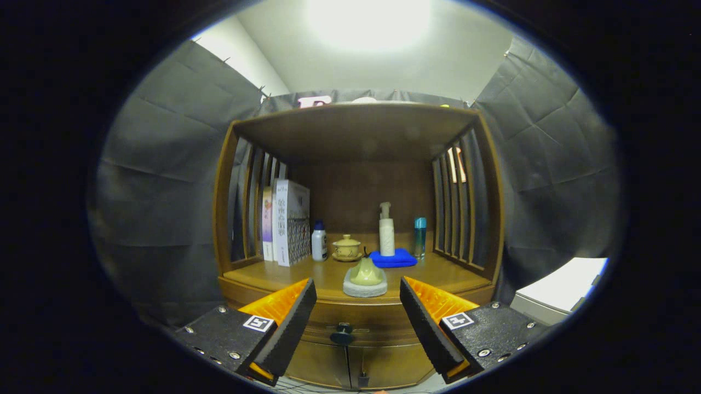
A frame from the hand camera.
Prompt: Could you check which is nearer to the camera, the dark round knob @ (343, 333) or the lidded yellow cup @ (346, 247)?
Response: dark round knob

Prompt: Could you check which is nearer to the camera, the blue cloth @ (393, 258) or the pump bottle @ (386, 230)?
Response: blue cloth

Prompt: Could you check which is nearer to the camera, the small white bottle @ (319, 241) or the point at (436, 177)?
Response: small white bottle @ (319, 241)

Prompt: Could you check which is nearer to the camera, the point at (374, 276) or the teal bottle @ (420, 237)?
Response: point at (374, 276)

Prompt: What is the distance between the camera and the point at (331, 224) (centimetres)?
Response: 62.1

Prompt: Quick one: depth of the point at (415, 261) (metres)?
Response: 0.422

